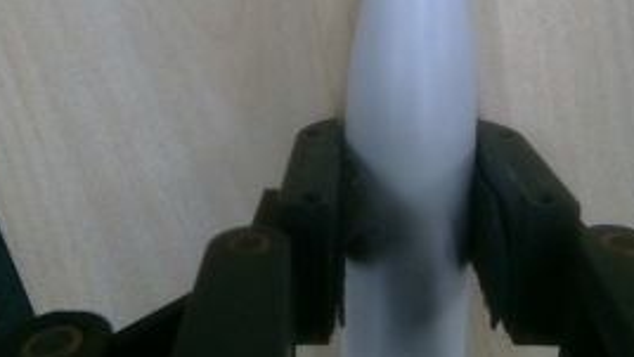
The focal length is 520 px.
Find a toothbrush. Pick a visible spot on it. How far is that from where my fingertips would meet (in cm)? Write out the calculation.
Where the fingertips would meet: pixel (397, 155), depth ≈ 11.2 cm
Toothbrush: pixel (410, 81), depth ≈ 8.4 cm
Ahead = object depth - fingertip depth = 8.4 - 11.2 = -2.8 cm
Right of the fingertips ≈ 0.0 cm
Down from the fingertips ≈ -1.4 cm
Straight-line distance = √(ahead² + right² + down²) = √((-2.8)² + 0.0² + (-1.4)²) = 3.1 cm
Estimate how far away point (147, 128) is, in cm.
12.9
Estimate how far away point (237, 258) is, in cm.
6.7
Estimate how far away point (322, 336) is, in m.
0.076
